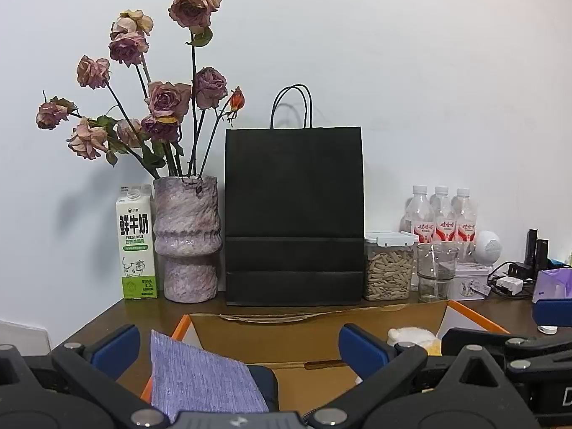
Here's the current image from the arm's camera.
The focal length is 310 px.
**Question:** Which one is more in the foreground, the cardboard box at x=297, y=345 or the black paper bag at x=295, y=185?
**Answer:** the cardboard box

**Question:** Could you tell me the width of the black paper bag at x=295, y=185? Give it in cm.
**Answer:** 25.2 cm

**Question:** The length of the milk carton at x=134, y=204 is what? Give it in cm.
**Answer:** 23.5 cm

**Question:** Given the milk carton at x=134, y=204 and the purple cloth at x=190, y=378, return the one closer to the camera.
**Answer:** the purple cloth

